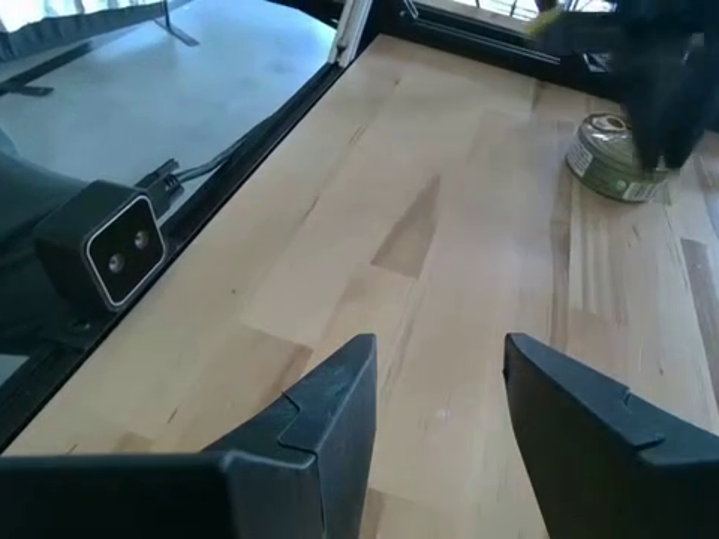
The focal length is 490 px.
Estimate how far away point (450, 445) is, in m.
0.226
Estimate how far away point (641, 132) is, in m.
0.306
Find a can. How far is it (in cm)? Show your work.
Position in the image: (599, 157)
Endpoints: (581, 124), (645, 201)
Apparent size = √((645 - 581)² + (201 - 124)²) = 100 px
Physical size ≈ 8.2 cm
Depth = focal length × physical size / apparent size = 490 × 8.2 / 100 = 40.2 cm
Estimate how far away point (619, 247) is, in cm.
35.3
